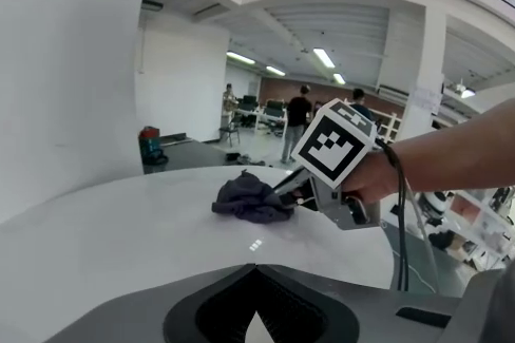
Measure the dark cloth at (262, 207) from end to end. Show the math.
Real span ≈ 12.4 cm
Edges: (222, 187), (286, 219)
Span in pixels = √((286 - 222)² + (219 - 187)²) = 72 px
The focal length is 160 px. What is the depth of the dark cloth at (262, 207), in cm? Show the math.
Distance = focal length × real span / span in pixels = 160 × 12.4 / 72 = 27.6 cm
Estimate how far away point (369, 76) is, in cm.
360.0
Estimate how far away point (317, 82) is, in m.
4.765
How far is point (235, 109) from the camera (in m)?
4.103
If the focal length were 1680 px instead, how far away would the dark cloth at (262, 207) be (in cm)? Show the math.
Distance = focal length × real span / span in pixels = 1680 × 12.4 / 72 = 289.3 cm
